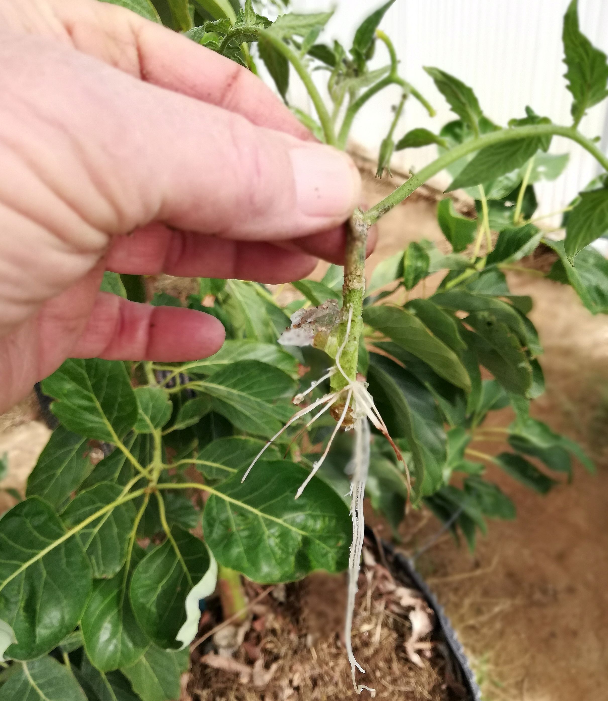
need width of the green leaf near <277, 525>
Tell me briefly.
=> roughly 6.1 cm
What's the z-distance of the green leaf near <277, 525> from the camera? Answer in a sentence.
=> The green leaf near <277, 525> sits about 28.3 cm away.
